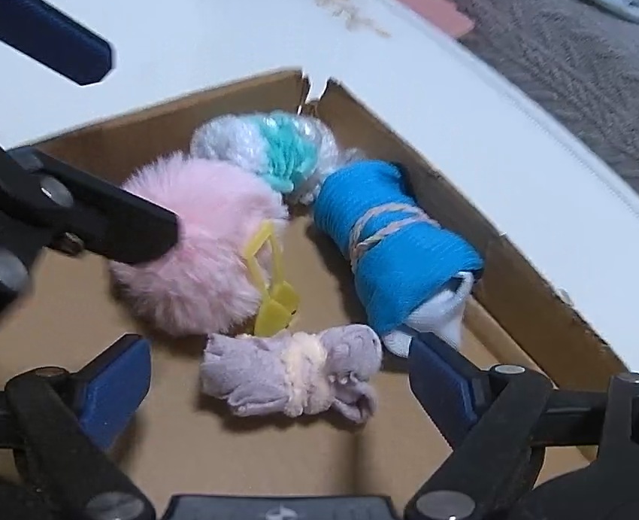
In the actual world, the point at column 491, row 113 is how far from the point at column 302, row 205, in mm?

190

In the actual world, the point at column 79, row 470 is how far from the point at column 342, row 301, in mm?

183

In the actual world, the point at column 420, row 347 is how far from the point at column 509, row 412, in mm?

45

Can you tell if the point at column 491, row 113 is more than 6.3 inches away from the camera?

yes

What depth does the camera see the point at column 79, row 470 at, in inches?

2.5

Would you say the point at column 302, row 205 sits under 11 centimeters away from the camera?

no

